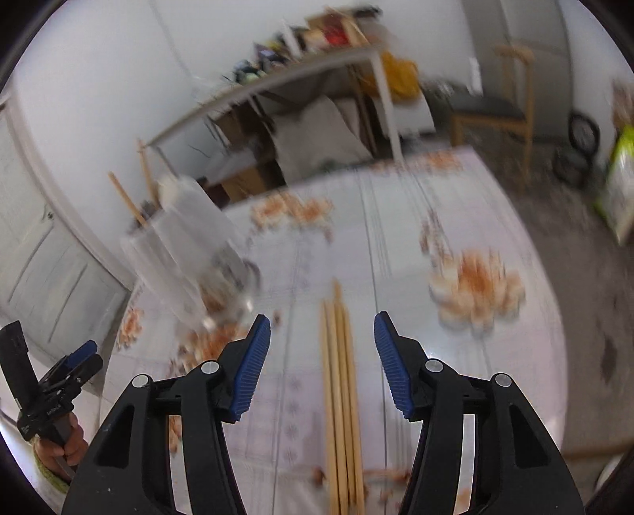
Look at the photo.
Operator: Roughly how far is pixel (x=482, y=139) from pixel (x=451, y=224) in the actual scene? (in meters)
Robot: 1.597 meters.
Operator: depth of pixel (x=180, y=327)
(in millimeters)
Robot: 317 millimeters.
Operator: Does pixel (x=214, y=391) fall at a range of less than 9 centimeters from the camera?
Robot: Yep.
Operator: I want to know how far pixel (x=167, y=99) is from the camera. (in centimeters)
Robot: 143.1 centimeters.
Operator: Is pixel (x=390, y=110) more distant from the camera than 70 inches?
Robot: Nope.
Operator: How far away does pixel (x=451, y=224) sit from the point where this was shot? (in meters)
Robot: 0.283 meters.
